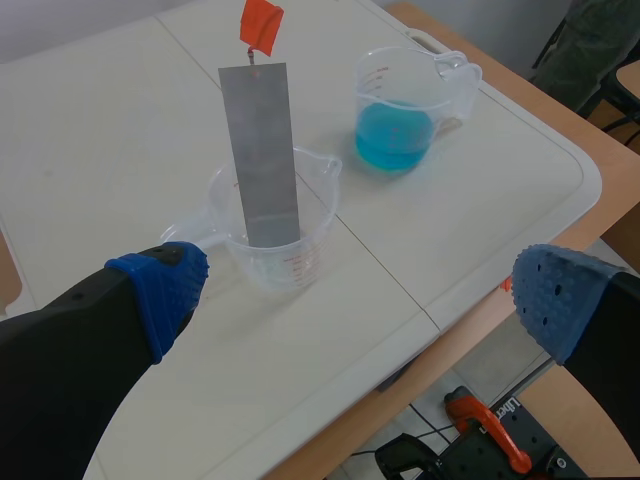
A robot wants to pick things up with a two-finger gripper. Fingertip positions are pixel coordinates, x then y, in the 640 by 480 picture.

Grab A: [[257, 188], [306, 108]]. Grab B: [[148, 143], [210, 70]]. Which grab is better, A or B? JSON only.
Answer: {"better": "A", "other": "misses"}

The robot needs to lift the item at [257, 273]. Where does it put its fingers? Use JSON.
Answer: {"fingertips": [[213, 103], [300, 104]]}

